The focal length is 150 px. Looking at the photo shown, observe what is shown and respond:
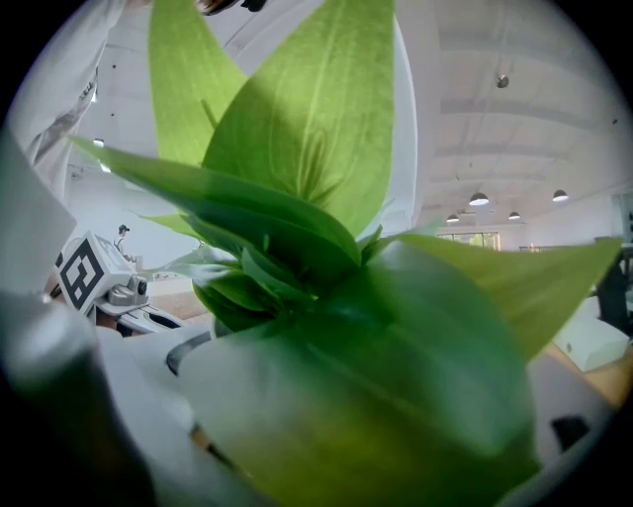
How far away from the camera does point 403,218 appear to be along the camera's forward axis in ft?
14.902

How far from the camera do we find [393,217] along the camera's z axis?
4.706 metres

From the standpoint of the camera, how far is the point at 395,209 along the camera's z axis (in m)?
4.640
